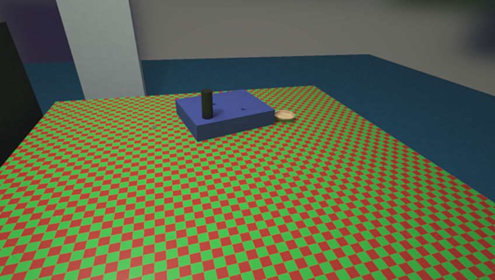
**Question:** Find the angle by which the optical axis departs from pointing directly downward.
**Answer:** 59 deg.

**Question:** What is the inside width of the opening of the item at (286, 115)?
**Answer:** 0.053 m.

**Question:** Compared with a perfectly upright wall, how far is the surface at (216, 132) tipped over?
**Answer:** 0 deg.

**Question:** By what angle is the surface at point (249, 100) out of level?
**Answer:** 0 deg.

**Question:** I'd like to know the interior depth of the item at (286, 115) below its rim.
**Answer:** 0.011 m.

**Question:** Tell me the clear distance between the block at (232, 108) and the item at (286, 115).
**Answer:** 0.017 m.

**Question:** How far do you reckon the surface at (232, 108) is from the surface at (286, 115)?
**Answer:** 0.171 m.

